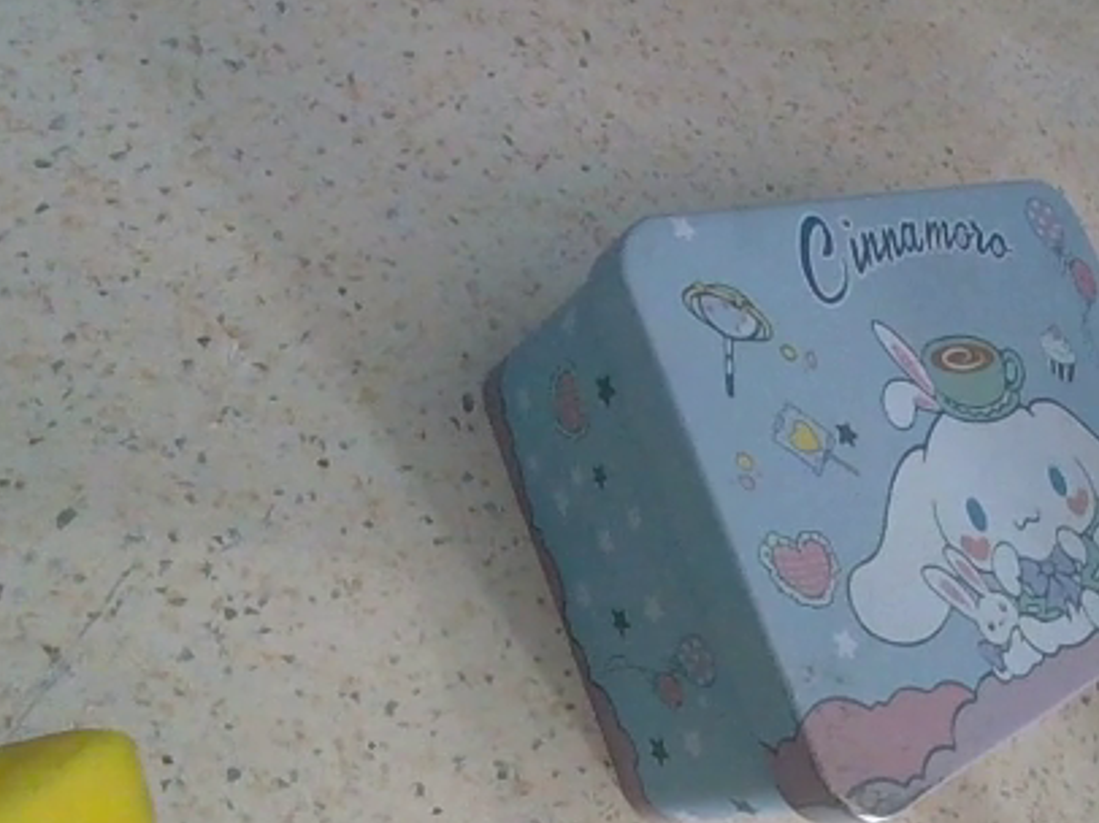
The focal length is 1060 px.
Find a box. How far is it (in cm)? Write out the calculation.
Position in the image: (856, 480)
Endpoints: (718, 214), (971, 759)
Apparent size = √((971 - 718)² + (759 - 214)²) = 601 px
Actual size ≈ 12.6 cm
Distance = focal length × actual size / apparent size = 1060 × 12.6 / 601 = 22.2 cm
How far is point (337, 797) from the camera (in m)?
0.22
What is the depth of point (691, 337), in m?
0.21
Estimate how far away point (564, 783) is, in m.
0.25
